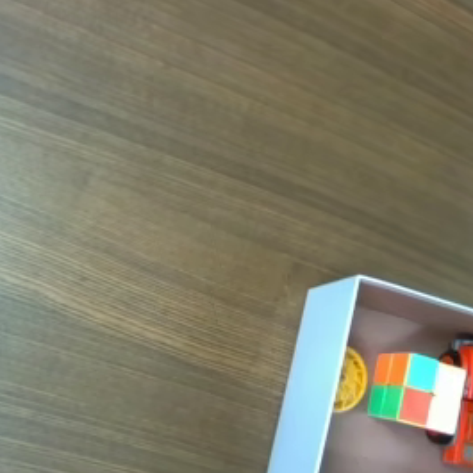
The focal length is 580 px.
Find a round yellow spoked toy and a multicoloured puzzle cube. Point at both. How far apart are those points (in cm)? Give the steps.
Round yellow spoked toy: pixel (357, 372), depth ≈ 45.5 cm
Multicoloured puzzle cube: pixel (416, 390), depth ≈ 41.8 cm
Offset across the image ≈ 3.8 cm
Depth offset = 45.5 - 41.8 = 3.7 cm
Distance = √(offset across the image² + depth offset²) = √(3.8² + 3.7²) = 5.3 cm
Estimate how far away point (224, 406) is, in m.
0.429
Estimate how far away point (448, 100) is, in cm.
50.9
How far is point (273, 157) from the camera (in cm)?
45.8
